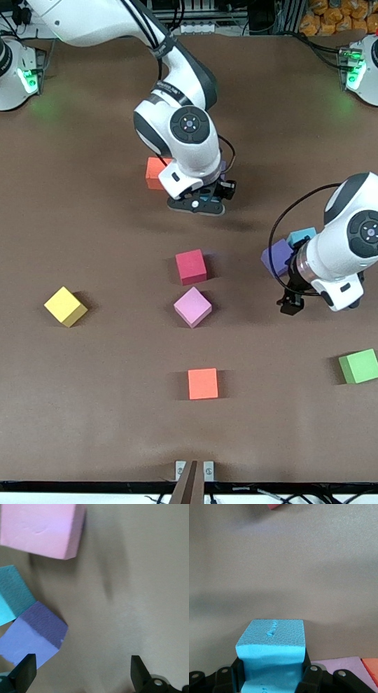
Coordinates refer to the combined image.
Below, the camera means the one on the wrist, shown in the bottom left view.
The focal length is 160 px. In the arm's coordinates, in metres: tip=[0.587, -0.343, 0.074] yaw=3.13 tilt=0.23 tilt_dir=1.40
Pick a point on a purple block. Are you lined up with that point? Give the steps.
Purple block: pixel (30, 636)
Going straight down, the gripper lands at: (88, 627)
Offset right in the picture ≈ -0.061 m
Offset up in the picture ≈ 0.018 m, ignoring height (the point only appears below the landing spot because of the viewpoint)
Picture right, in the arm's axes = (cos(yaw), sin(yaw)) = (cos(3.13), sin(3.13)) = (-1.000, 0.012)
Picture up, in the arm's axes = (-sin(yaw), cos(yaw)) = (-0.012, -1.000)
Move = offset right * picture right + offset up * picture up = -0.061 * (-1.000, 0.012) + 0.018 * (-0.012, -1.000) = (0.061, -0.019) m
Goal = tip + move = (0.587, -0.343) + (0.061, -0.019) = (0.648, -0.362) m
Distance to move = sqrt(0.061^2 + (-0.019)^2) = 0.064 m
Lined up (within 0.02 m)? 0.064 >= 0.02, so no
